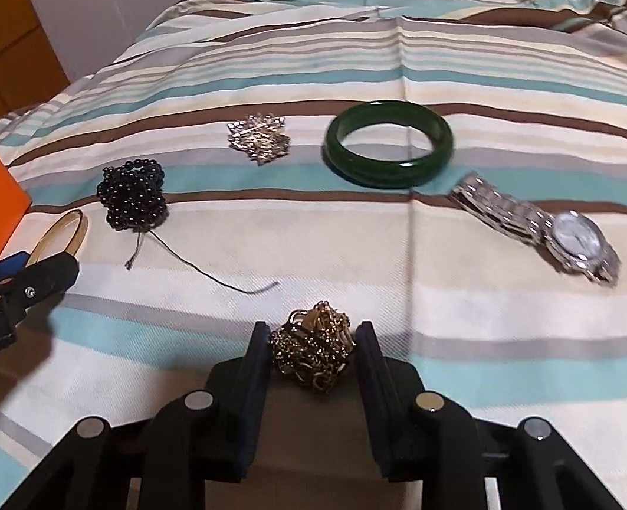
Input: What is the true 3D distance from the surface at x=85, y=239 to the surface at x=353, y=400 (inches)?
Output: roughly 6.6 inches
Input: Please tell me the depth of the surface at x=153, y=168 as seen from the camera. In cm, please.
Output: roughly 20.0 centimetres
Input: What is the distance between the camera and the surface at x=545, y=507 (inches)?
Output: roughly 1.7 inches
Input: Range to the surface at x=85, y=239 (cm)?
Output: roughly 17.9 centimetres
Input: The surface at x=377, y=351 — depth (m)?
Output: roughly 0.102 metres
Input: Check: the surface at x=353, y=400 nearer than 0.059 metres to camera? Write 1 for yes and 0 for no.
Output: 0
